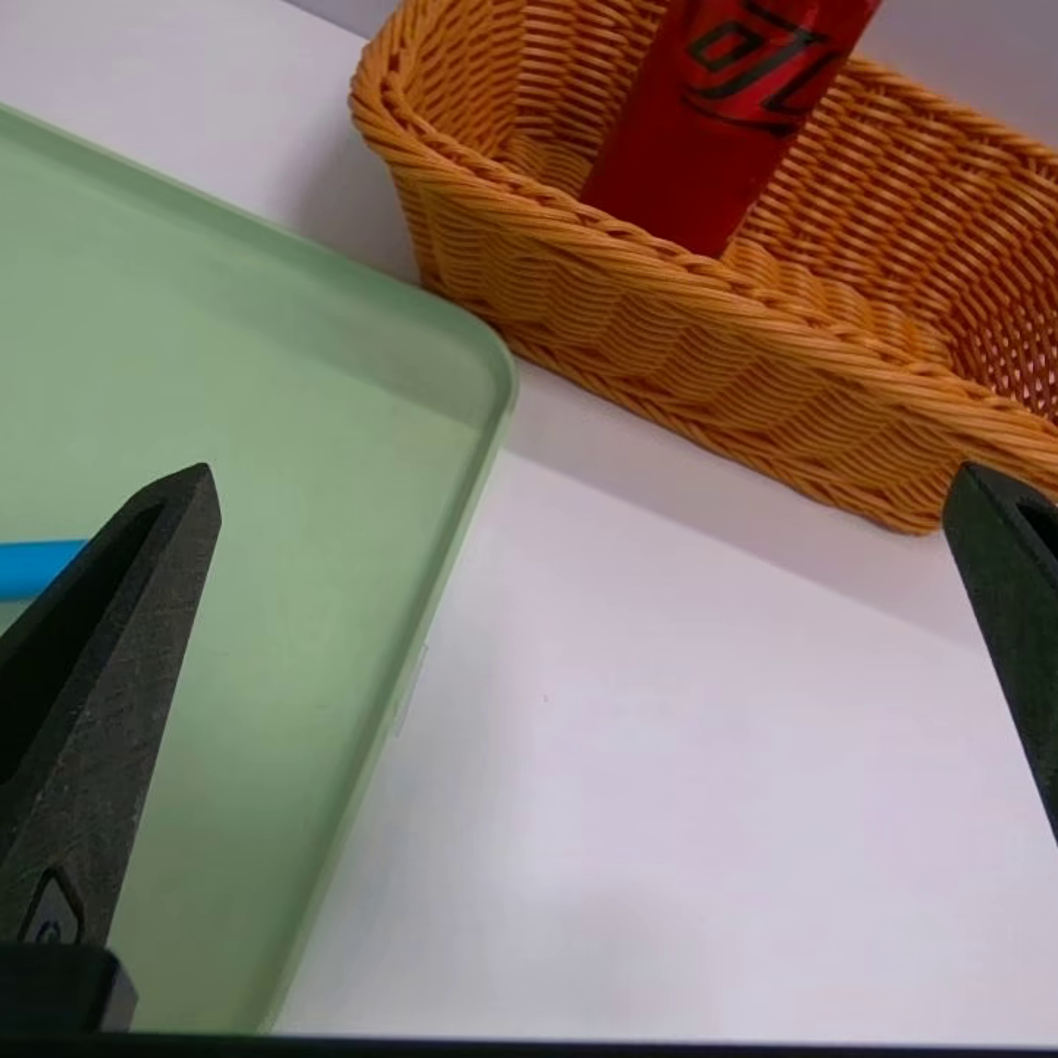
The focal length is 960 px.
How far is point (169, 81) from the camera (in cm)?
39.3
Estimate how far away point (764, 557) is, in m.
0.343
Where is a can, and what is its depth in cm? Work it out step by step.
Location: (722, 102)
Endpoints: (645, 54), (795, 136)
Size in the image = sqrt((795 - 645)**2 + (136 - 54)**2) = 171 px
Physical size ~ 5.3 cm
Depth = focal length * physical size / size in the image = 960 * 5.3 / 171 = 29.8 cm
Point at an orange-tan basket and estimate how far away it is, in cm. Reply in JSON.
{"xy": [797, 366], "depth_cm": 29.6}
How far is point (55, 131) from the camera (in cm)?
33.9
